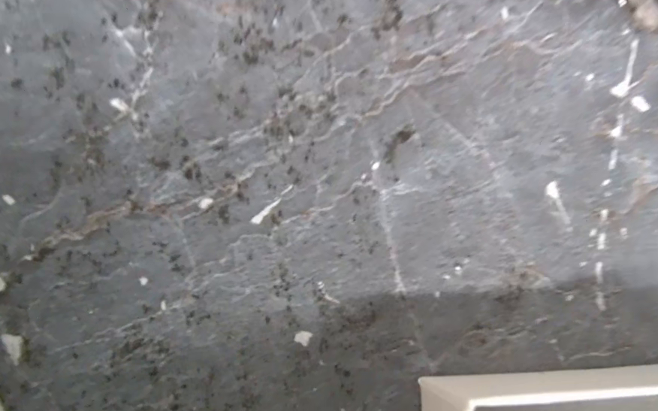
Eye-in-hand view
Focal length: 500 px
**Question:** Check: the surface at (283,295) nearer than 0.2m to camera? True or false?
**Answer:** true

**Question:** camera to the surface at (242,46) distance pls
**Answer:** 0.117m

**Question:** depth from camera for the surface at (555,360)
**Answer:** 0.108m

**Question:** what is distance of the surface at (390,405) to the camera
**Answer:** 0.104m

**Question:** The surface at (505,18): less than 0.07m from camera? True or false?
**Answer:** false

